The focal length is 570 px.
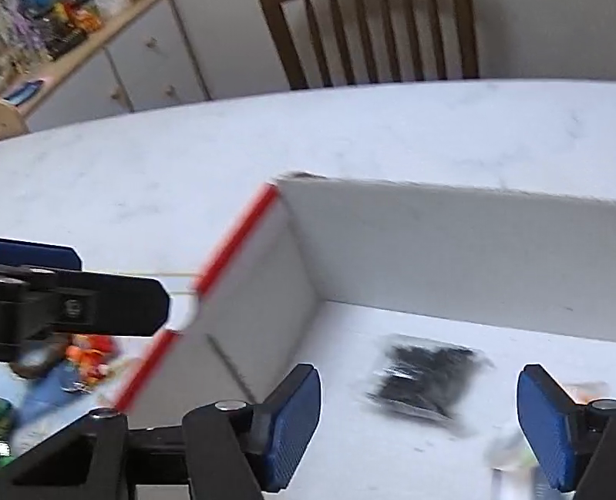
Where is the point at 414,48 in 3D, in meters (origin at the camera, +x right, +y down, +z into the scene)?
(0.217, -0.432, 1.165)

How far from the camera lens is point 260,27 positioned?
4.431 feet

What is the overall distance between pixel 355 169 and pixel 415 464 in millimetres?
303

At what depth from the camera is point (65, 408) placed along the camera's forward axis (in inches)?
16.60

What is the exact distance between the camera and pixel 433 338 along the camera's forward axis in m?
0.36

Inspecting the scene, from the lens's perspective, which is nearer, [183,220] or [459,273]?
[459,273]

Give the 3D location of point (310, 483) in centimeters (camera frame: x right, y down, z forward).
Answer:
(-0.3, 13.5, 31.7)

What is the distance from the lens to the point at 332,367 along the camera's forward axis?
375 millimetres

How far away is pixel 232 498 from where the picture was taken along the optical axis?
0.231 feet

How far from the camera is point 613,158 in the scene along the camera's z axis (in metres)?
0.44

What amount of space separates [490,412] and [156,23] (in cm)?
126.8

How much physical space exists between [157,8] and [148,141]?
0.74 meters

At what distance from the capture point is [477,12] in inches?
46.13

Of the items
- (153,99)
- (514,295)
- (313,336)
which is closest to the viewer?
(514,295)

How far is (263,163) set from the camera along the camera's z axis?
590mm

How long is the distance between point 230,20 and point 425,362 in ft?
4.04

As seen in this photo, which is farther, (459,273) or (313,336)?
(313,336)

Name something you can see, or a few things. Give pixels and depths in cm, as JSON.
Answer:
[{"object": "dark bag", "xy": [425, 381], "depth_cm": 32.3}, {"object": "box", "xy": [503, 227], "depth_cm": 30.0}]
